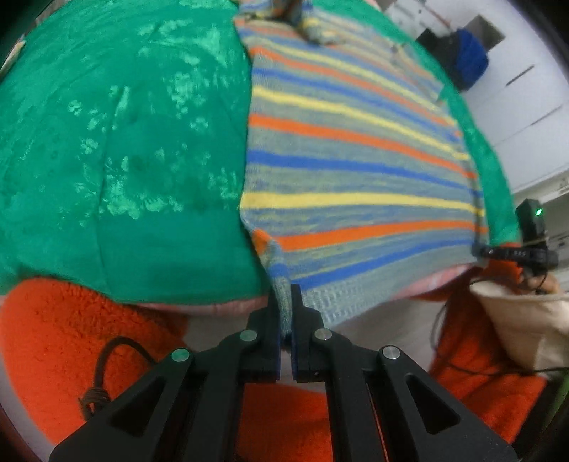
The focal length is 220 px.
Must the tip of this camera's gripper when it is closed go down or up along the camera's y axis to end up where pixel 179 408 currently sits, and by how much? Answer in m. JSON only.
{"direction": "down", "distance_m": 0.017}

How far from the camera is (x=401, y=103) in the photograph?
0.20 m

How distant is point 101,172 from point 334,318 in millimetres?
167

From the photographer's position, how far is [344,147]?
0.484 feet

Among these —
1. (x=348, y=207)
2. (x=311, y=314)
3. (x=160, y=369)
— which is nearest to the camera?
(x=160, y=369)

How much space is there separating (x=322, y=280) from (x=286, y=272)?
0.079ft

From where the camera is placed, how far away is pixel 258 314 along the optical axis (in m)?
0.09

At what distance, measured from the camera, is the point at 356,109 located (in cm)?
16.2

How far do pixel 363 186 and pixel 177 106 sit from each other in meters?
0.14

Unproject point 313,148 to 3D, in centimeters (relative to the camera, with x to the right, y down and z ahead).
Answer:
(2.1, -5.8, 13.7)

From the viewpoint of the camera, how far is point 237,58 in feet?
0.44

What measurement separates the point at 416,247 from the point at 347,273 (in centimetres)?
8.1

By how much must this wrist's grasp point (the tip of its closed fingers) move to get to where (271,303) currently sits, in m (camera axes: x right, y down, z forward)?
(-0.005, -0.003, -0.034)

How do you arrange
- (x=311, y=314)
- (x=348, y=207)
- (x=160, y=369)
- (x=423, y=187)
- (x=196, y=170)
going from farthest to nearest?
1. (x=423, y=187)
2. (x=348, y=207)
3. (x=196, y=170)
4. (x=311, y=314)
5. (x=160, y=369)

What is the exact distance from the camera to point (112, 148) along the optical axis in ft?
0.31

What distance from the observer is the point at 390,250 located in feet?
0.50

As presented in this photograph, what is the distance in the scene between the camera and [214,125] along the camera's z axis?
4.60 inches

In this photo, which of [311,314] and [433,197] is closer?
[311,314]

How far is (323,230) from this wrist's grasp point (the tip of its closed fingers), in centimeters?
4.5

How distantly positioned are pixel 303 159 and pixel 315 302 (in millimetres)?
88

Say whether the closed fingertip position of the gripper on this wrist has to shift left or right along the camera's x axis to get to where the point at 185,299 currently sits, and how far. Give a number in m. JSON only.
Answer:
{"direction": "left", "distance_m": 0.050}

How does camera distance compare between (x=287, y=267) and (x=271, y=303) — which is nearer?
(x=271, y=303)

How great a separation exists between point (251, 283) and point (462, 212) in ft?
0.88

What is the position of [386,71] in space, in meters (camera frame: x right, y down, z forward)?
(0.142, -0.224, 0.212)

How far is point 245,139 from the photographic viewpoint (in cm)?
12.3

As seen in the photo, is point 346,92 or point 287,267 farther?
point 346,92

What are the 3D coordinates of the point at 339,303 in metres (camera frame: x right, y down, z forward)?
(0.035, 0.043, 0.129)
